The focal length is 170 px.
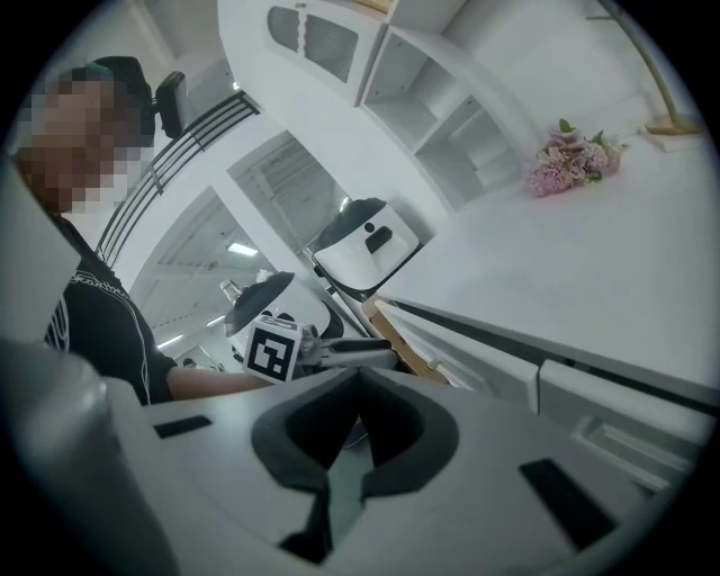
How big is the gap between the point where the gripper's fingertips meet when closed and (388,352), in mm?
129

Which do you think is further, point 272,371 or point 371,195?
point 371,195

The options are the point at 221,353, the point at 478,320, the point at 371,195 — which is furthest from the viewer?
the point at 221,353

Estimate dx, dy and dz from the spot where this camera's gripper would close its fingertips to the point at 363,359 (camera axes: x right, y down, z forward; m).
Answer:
(0.012, 0.040, 0.100)

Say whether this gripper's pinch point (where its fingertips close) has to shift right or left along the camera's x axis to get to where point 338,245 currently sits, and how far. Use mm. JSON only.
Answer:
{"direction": "left", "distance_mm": 103}

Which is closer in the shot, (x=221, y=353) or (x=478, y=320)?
(x=478, y=320)

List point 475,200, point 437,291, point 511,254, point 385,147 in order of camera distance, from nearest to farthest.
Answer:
point 511,254 → point 437,291 → point 475,200 → point 385,147

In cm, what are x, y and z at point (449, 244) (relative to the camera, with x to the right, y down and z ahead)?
(20.5, -9.6, 36.1)

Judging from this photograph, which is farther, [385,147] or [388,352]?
[385,147]

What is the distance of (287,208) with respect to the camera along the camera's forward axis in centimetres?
331.0

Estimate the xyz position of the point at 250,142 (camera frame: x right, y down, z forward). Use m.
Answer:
(-1.143, -1.501, 1.268)

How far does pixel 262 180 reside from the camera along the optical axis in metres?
1.909

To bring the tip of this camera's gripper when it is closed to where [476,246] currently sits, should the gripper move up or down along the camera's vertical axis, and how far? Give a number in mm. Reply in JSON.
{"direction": "up", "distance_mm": 123}

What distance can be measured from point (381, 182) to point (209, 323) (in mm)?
6505

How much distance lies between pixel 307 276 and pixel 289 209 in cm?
270.9

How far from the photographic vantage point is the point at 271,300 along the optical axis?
76.0 centimetres

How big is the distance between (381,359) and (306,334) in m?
0.110

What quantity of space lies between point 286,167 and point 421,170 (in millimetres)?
2635

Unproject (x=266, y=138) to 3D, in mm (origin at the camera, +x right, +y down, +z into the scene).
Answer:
(-980, -1538, 1307)

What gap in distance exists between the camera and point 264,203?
7.870ft

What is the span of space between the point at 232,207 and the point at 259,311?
1.272m

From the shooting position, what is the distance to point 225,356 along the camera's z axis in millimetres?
4673

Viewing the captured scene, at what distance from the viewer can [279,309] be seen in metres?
0.766

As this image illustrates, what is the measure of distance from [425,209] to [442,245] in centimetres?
64.7

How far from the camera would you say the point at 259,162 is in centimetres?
151.2

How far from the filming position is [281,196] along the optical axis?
2768 mm

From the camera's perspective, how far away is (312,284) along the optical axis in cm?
151.8
